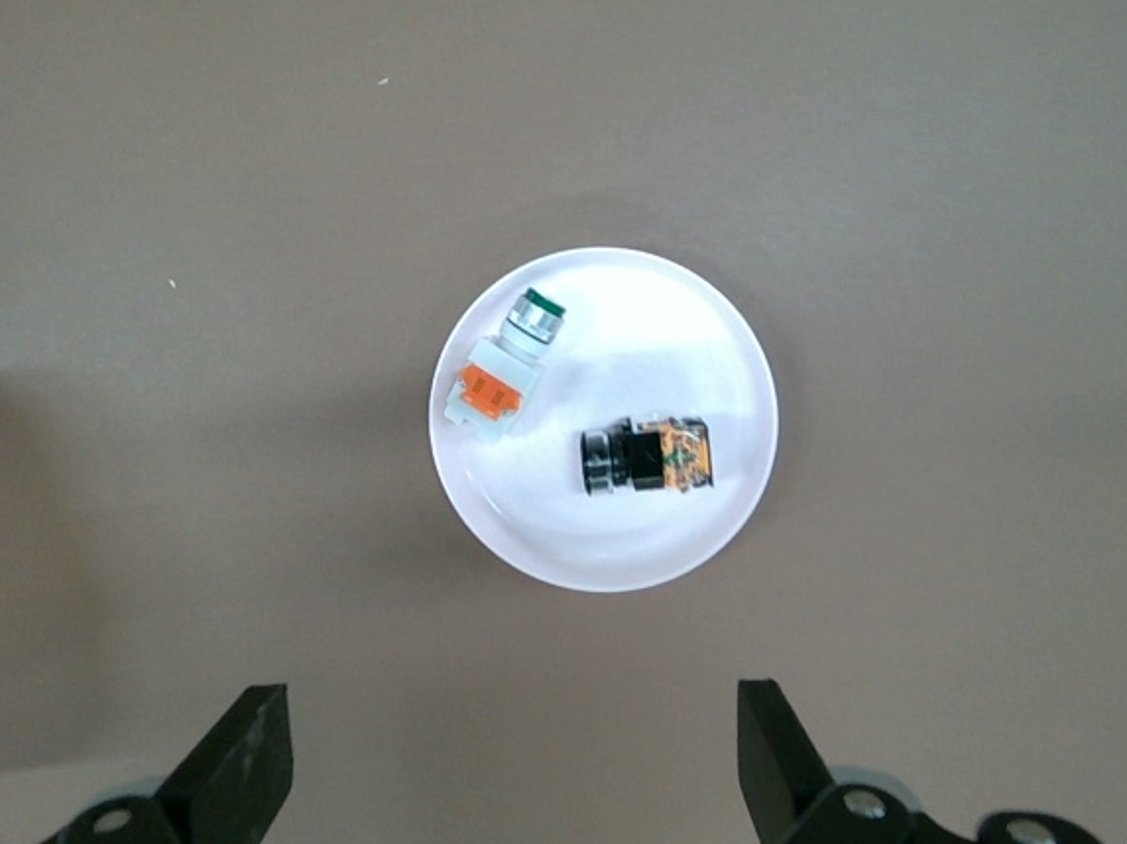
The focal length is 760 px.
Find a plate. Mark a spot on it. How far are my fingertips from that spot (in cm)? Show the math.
Where the fingertips would meet: pixel (512, 695), depth: about 16.4 cm
Plate: pixel (652, 345), depth: about 40.8 cm
Ahead = object depth - fingertip depth = 40.8 - 16.4 = 24.4 cm
Right of the fingertips: about 5.9 cm
Down from the fingertips: about -9.9 cm
Distance = sqrt(ahead^2 + right^2 + down^2) = sqrt(24.4^2 + 5.9^2 + (-9.9)^2) = 27.0 cm
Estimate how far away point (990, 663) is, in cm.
41.6
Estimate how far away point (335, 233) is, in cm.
42.0
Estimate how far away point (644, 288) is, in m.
0.401
